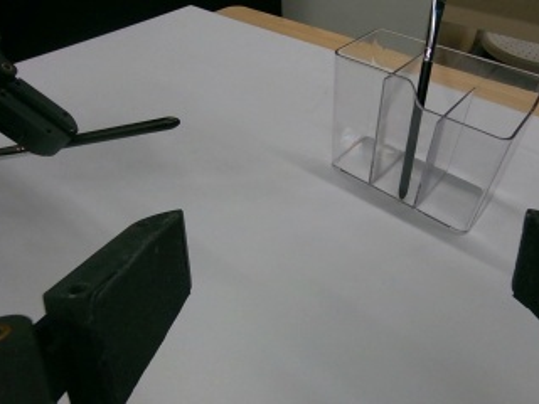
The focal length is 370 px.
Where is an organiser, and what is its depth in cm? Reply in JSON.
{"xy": [482, 93], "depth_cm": 25.8}
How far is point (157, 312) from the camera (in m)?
0.08
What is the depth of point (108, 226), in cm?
27.1
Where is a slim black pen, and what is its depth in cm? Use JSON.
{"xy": [430, 51], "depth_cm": 25.8}
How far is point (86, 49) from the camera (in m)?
0.49
